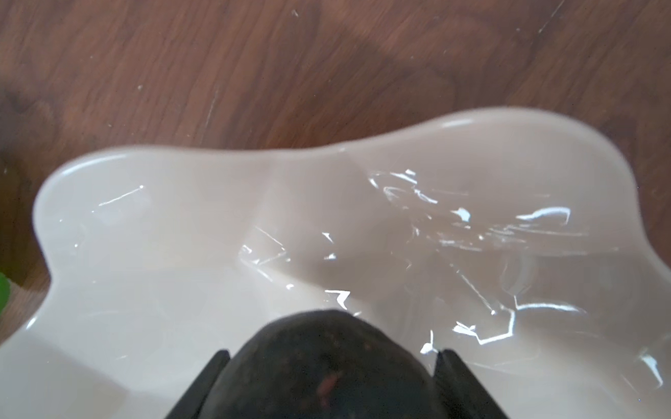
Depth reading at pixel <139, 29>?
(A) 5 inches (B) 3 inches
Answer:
A
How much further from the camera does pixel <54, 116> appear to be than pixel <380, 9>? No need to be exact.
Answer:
1 inch
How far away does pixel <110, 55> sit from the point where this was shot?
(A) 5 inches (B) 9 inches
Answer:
A
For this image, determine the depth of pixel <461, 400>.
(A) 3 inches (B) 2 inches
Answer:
A
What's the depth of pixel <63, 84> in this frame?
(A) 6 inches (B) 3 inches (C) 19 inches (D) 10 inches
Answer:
A
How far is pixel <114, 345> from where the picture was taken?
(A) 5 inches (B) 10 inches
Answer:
A
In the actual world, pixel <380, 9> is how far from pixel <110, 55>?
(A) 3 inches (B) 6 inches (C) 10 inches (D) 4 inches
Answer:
D
